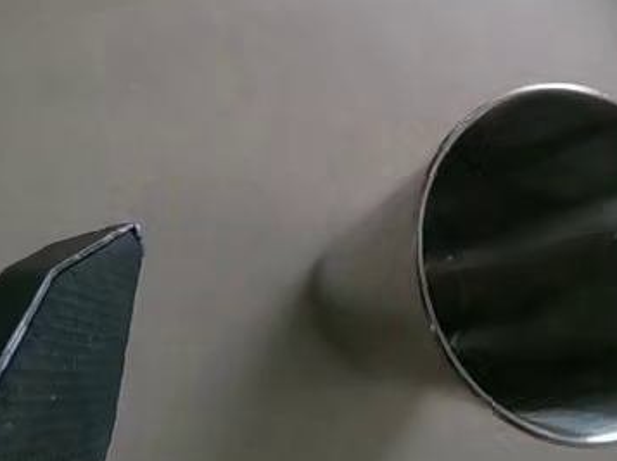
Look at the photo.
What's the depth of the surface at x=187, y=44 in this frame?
About 7.2 inches.
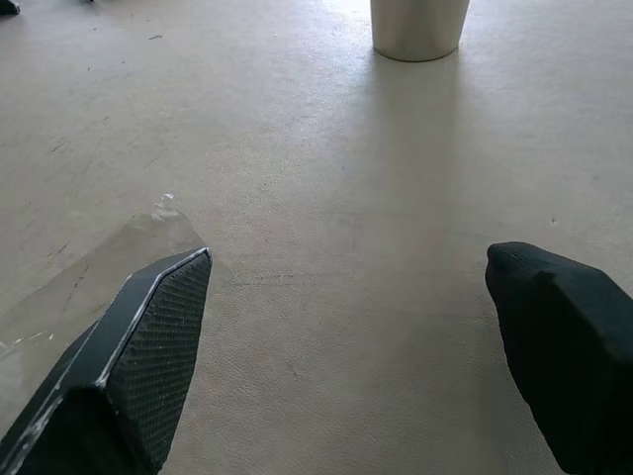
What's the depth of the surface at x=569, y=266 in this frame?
About 2.9 inches.
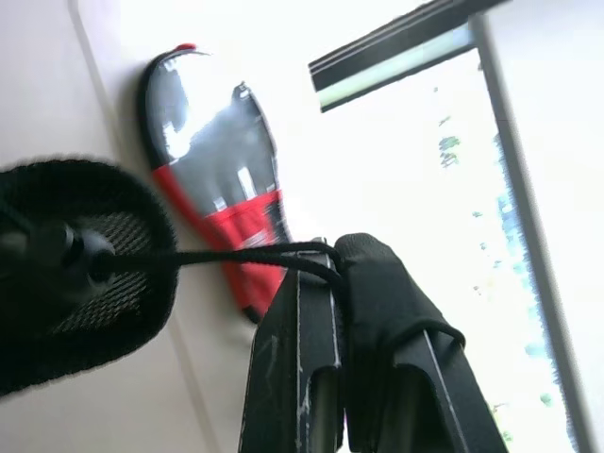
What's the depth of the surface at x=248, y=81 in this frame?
About 18.5 inches.
